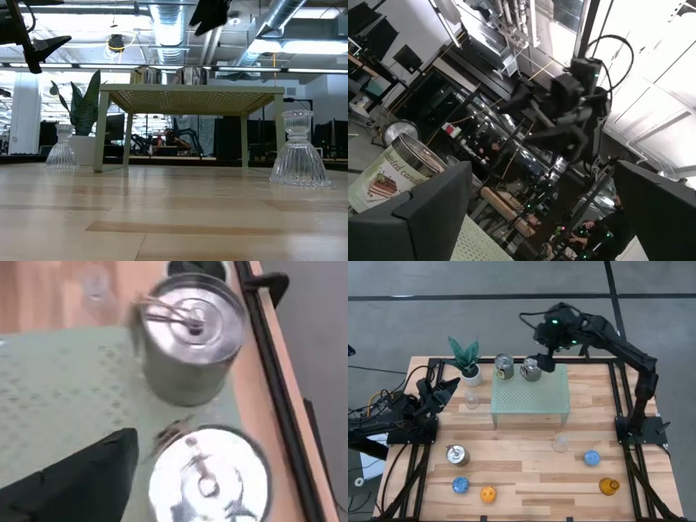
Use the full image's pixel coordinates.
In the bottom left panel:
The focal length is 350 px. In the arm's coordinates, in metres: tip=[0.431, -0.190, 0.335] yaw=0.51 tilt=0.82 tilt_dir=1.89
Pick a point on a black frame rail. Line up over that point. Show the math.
Black frame rail: at (279, 406)
Where the gripper would land: (204, 494)
Error right in the picture ≈ 0.134 m
Error up in the picture ≈ 0.155 m
Picture right, in the arm's axes = (cos(yaw), sin(yaw)) = (cos(0.51), sin(0.51)) = (0.873, 0.488)
Picture up, in the arm's axes = (-sin(yaw), cos(yaw)) = (-0.488, 0.873)
Move = error right · picture right + error up · picture up = 0.134 · (0.873, 0.488) + 0.155 · (-0.488, 0.873) = (0.041, 0.201) m
Target = tip + move = (0.431, -0.190) + (0.041, 0.201) = (0.472, 0.011) m
Distance to move = √(0.041² + 0.201²) = 0.205 m
Already lined up (within 0.02 m)? 0.205 ≥ 0.02, so no
